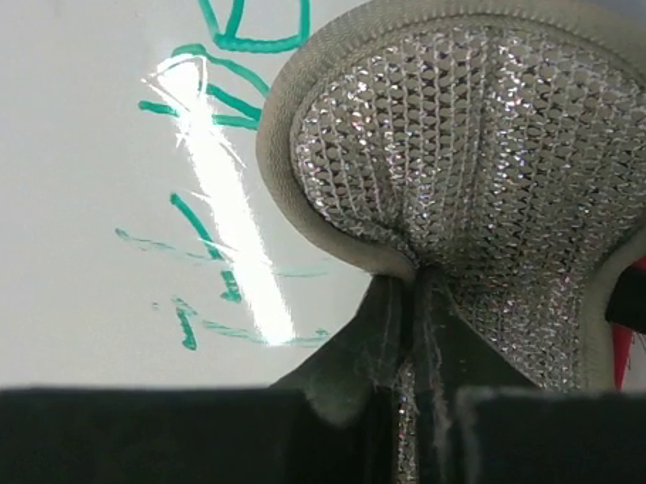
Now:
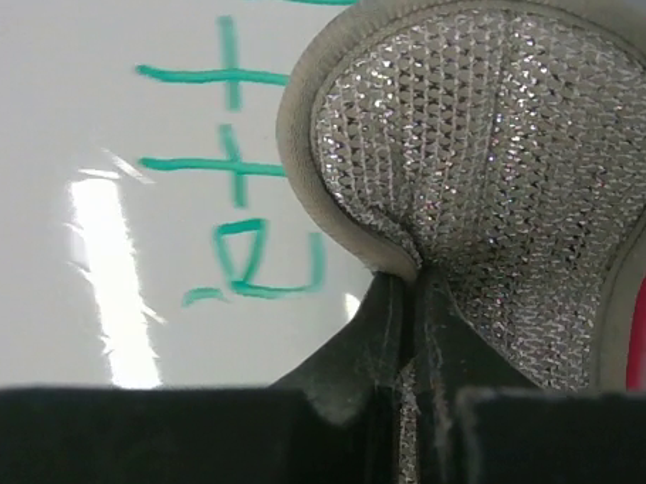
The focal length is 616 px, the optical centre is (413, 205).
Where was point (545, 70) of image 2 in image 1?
moved
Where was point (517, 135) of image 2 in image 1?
moved
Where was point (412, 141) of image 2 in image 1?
moved
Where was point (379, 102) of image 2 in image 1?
moved
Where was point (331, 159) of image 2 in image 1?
moved
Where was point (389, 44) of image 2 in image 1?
moved
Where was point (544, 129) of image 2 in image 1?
moved
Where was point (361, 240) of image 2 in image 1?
moved
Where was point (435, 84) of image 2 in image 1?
moved
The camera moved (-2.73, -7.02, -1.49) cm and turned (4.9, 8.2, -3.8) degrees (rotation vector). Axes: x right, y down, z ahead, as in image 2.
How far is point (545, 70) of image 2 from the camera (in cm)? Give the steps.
Same point in image 1: it moved, so can't triangulate
Depth ~ 11.6 cm
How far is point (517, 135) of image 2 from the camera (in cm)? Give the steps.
Same point in image 1: it moved, so can't triangulate
Depth ~ 12.1 cm
